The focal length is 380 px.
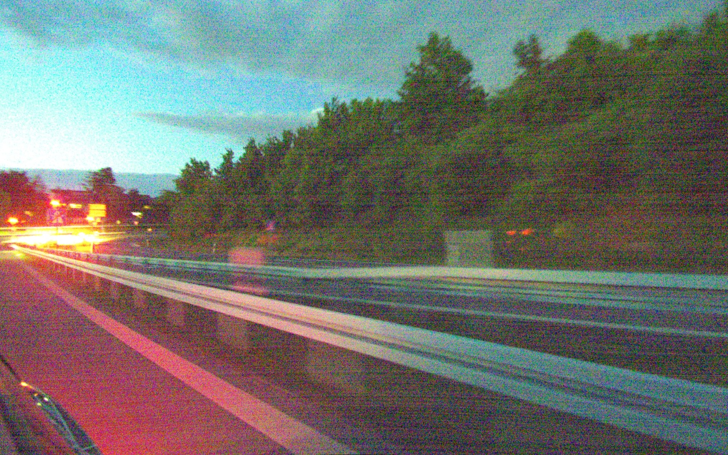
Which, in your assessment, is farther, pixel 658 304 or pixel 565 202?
pixel 565 202

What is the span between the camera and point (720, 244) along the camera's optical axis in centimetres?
1521

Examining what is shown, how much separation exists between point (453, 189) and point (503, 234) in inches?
191

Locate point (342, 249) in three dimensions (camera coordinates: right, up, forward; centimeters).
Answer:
(-116, -165, 2772)

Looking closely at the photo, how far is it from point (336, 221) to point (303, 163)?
14754mm

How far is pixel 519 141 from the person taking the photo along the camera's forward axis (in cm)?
2439

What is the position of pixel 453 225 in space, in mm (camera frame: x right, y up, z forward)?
(6074, 78, 24064)

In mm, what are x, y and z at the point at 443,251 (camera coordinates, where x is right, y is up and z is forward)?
(5004, -1443, 22185)

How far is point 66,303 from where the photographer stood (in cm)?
849

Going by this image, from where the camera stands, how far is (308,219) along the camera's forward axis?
33399 millimetres

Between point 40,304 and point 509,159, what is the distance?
81.7 ft

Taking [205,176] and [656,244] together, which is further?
[205,176]

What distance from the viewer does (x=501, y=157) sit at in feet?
83.2

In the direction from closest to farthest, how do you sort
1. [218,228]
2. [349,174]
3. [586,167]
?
[586,167] < [349,174] < [218,228]

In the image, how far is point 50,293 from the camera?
10112 mm

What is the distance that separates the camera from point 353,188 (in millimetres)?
30672

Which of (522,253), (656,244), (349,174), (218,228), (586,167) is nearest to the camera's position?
(656,244)

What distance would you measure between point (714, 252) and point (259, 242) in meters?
32.3

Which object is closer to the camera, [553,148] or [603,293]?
[603,293]

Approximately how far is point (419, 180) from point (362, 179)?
5.01m

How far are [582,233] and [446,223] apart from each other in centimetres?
791

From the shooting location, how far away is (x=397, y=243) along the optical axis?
81.3 ft

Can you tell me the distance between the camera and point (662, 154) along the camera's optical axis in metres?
16.9
